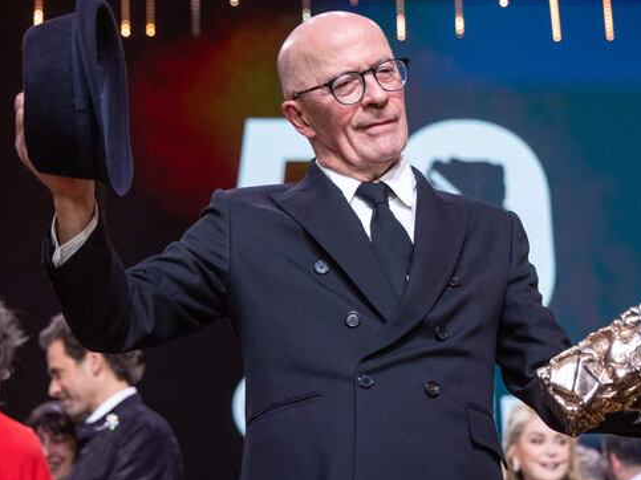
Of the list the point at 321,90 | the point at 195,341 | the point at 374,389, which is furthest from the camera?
the point at 195,341

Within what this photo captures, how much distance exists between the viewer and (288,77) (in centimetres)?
196

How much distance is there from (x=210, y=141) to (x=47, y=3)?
3.07 ft

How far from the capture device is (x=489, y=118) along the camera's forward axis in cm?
568

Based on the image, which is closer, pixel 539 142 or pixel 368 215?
pixel 368 215

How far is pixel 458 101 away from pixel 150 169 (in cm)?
135

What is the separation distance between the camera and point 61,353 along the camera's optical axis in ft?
13.1

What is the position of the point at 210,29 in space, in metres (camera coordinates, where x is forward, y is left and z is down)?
(5.66, 0.47, -0.90)

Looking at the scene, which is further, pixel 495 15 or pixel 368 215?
pixel 495 15

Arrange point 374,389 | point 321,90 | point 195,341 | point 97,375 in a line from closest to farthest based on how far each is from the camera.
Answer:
1. point 374,389
2. point 321,90
3. point 97,375
4. point 195,341

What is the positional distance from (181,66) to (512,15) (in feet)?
4.81

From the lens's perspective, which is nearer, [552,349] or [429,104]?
[552,349]

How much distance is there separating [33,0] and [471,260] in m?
4.25

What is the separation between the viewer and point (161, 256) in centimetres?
173

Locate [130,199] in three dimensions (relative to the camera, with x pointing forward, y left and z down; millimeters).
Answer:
(5445, 782, -167)

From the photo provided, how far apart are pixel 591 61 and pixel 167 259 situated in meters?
4.34

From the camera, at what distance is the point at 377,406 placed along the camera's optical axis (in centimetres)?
158

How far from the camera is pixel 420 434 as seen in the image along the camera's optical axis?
158cm

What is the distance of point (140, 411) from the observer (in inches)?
150

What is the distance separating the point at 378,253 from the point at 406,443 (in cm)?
28

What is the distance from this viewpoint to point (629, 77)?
18.9 ft

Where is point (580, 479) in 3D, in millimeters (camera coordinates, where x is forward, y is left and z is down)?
(4039, -800, 736)

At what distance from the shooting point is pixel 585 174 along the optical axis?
5673 millimetres
